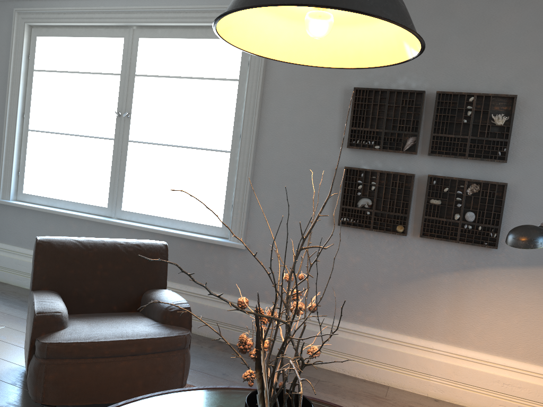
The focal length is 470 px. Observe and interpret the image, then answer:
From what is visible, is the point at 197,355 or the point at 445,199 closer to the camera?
the point at 445,199

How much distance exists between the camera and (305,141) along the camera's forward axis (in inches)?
134

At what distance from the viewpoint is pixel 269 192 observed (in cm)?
352

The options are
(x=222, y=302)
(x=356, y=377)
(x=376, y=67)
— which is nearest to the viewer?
(x=376, y=67)

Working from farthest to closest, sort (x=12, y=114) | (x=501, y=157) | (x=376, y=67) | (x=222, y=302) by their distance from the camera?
(x=12, y=114) → (x=222, y=302) → (x=501, y=157) → (x=376, y=67)

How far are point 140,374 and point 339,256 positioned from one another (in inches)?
62.6

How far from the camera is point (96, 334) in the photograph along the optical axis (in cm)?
230

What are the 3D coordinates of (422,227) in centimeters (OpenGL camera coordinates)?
(99, -18, -307)

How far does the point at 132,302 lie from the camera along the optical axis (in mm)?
2949

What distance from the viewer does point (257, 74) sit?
3.52 metres

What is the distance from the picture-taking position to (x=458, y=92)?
117 inches

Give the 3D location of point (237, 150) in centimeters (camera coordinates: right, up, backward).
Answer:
(-27, 39, -365)

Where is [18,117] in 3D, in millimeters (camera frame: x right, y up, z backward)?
(-2371, 778, -4404)

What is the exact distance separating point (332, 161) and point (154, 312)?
1579 millimetres

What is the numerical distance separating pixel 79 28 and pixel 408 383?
3.96 metres

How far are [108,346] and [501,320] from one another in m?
2.35

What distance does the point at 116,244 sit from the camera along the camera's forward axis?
2946 millimetres

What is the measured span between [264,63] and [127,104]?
1306 mm

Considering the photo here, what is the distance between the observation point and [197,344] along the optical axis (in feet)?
11.5

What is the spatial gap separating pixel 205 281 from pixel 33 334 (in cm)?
161

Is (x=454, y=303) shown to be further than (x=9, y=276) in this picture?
No

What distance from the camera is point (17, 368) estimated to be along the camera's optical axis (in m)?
2.80

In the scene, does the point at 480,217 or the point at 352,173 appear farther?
the point at 352,173
